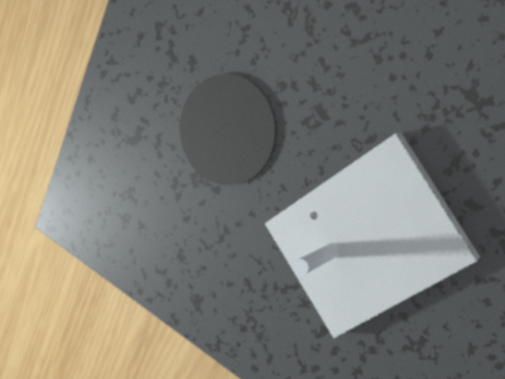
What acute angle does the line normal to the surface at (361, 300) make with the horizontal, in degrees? approx. 90°
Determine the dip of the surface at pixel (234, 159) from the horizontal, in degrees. approx. 0°
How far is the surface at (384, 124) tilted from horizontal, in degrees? approx. 0°
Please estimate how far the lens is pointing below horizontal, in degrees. approx. 62°
